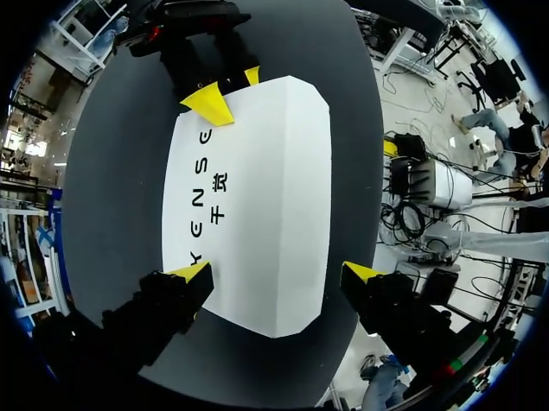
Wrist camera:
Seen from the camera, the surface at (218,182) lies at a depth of 13.0 centimetres.
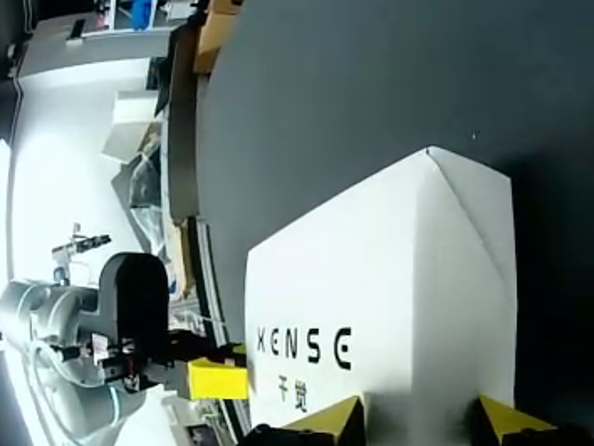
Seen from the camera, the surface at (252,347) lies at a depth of 21.2 centimetres.
